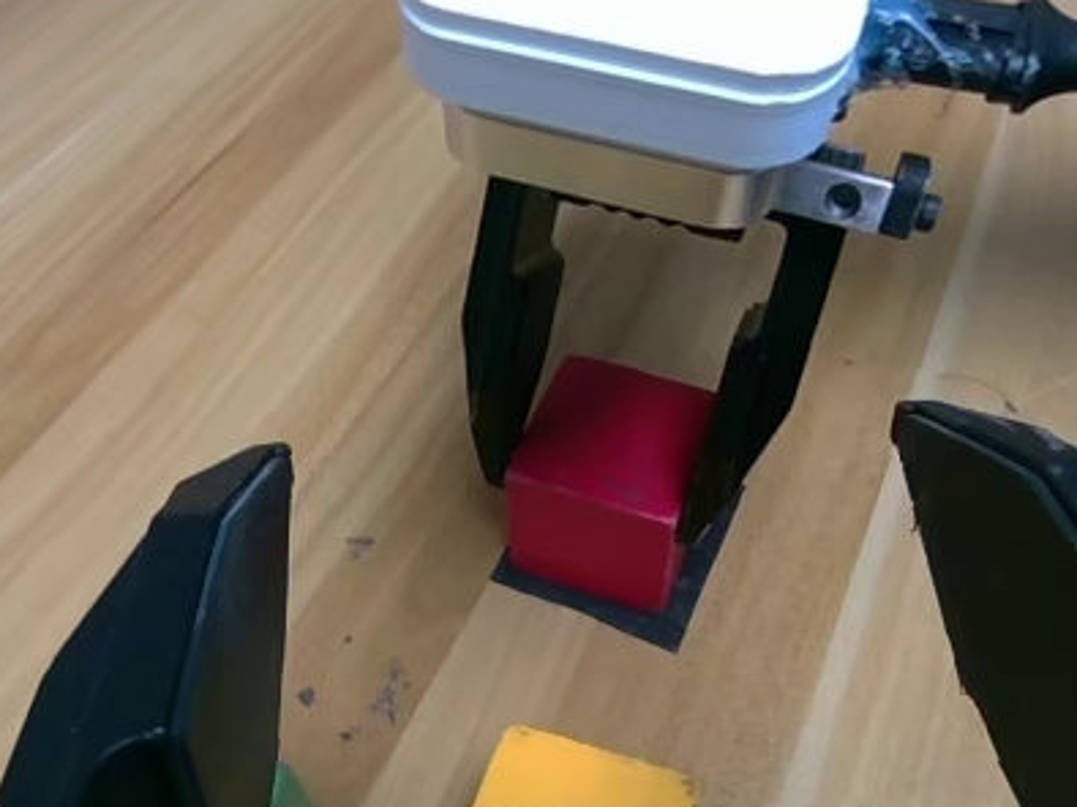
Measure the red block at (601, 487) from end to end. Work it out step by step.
Actual size ≈ 5.7 cm
Opposite edges: (574, 587), (634, 369)
Size in pixels = √((634 - 574)² + (587 - 369)²) = 226 px
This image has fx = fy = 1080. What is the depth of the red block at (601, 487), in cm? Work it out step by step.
Distance from the camera = focal length · actual size / size in pixels = 1080 · 5.7 / 226 = 27.2 cm
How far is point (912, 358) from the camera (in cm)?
31.8
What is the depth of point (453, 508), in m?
0.292
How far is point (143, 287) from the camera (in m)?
0.352
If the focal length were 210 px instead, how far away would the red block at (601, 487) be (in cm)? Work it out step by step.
Distance from the camera = focal length · actual size / size in pixels = 210 · 5.7 / 226 = 5.3 cm
